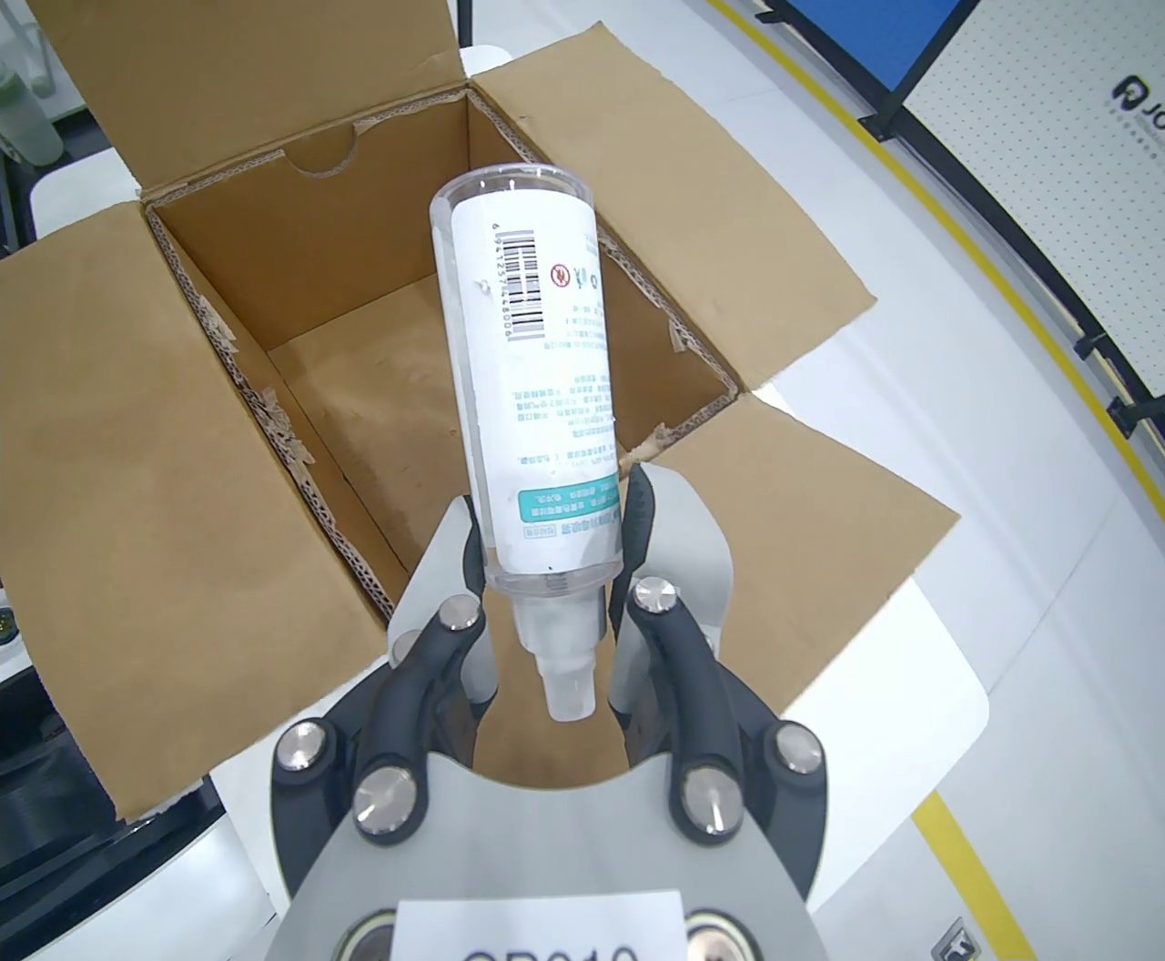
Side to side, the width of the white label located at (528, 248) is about 3.2 centimetres.
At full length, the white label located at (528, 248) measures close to 8.5 centimetres.
